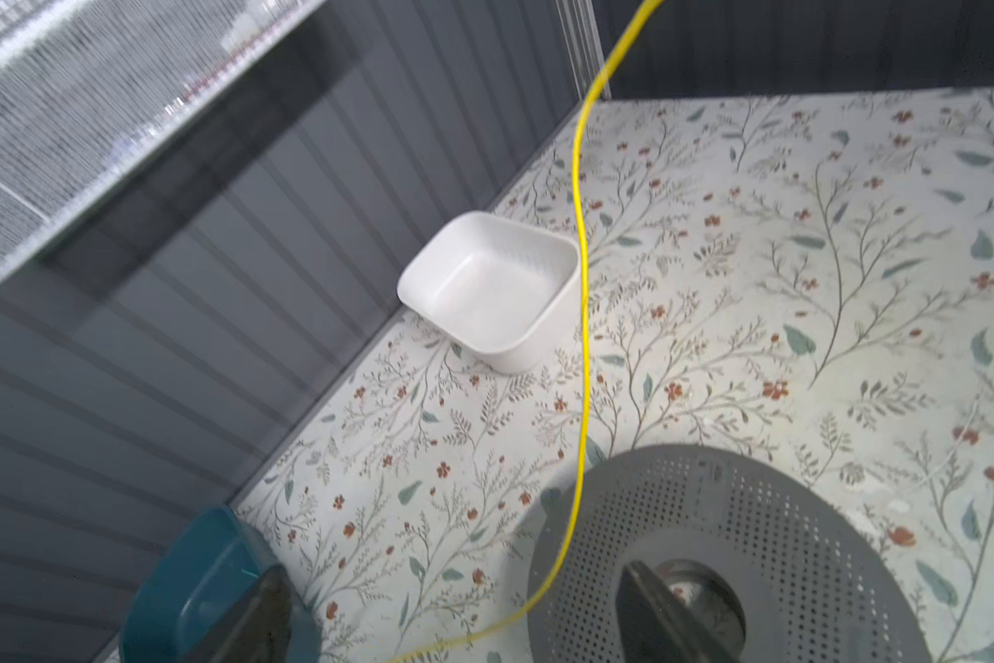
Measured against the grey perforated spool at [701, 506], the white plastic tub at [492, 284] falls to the left in the image.
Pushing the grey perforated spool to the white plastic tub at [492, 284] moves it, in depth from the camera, farther
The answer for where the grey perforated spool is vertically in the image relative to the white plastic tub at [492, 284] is down.
